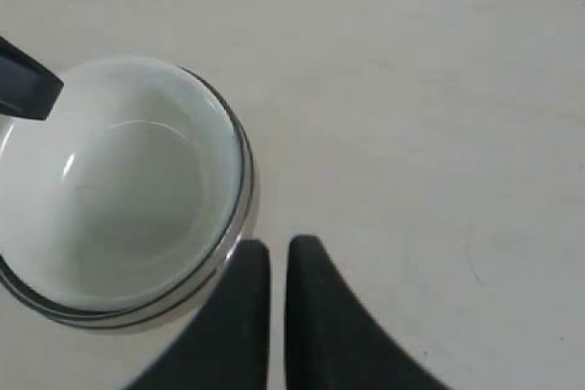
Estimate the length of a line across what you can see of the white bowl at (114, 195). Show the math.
Physical size ≈ 13.0 cm
Edges: (20, 280), (218, 96)
Size in pixels = √((218 - 20)² + (280 - 96)²) = 270 px
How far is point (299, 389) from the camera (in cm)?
8.8
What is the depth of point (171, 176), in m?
0.370
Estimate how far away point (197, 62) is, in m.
0.437
